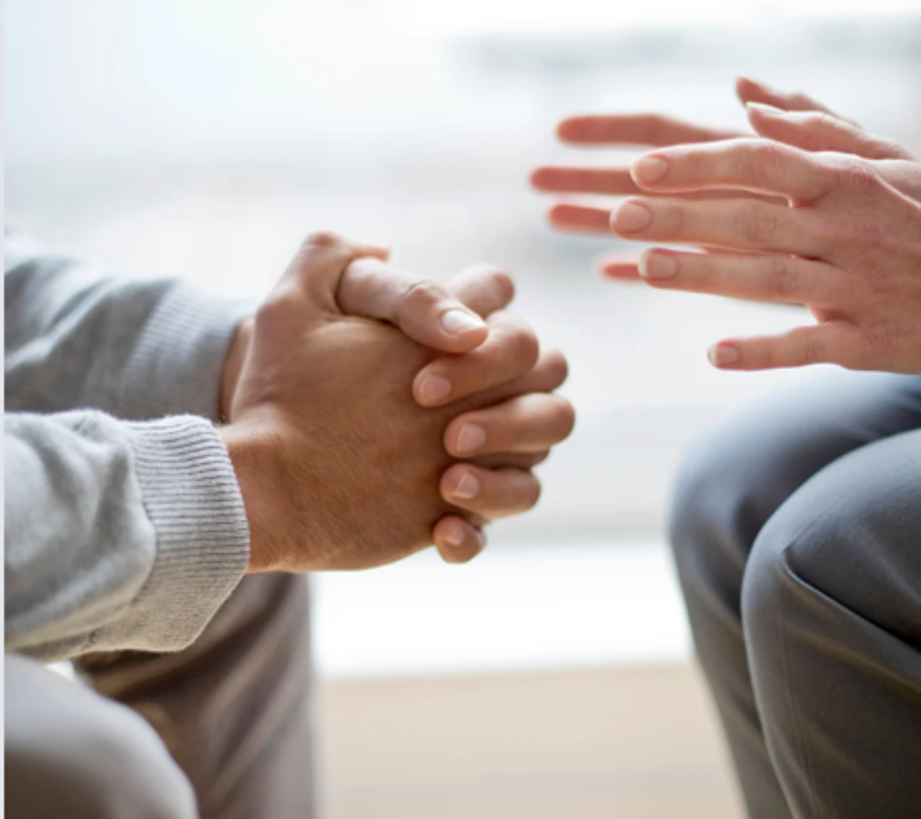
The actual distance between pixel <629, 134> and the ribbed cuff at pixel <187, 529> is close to 37.6cm.
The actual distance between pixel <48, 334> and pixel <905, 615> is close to 45.7cm.
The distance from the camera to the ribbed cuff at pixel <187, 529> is 67.4cm.
